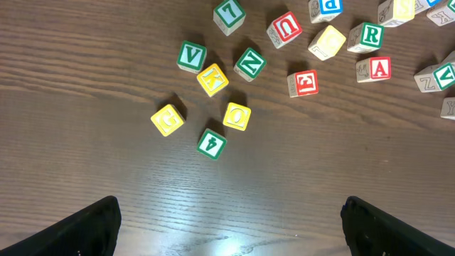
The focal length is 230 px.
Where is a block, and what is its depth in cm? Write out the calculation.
Pixel: (285, 28)
Edge pixels: (277, 19), (291, 41)
Apparent size = √((291 - 277)² + (41 - 19)²) = 26 px
Physical size ≈ 3.3 cm
Depth = focal length · physical size / apparent size = 230 · 3.3 / 26 = 29.2 cm
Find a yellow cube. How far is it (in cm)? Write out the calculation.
Pixel: (212, 79)
Edge pixels: (205, 69), (220, 90)
Apparent size = √((220 - 205)² + (90 - 69)²) = 26 px
Physical size ≈ 3.1 cm
Depth = focal length · physical size / apparent size = 230 · 3.1 / 26 = 27.4 cm
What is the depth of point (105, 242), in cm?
8.6
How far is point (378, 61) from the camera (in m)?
0.303
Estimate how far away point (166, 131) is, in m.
0.286
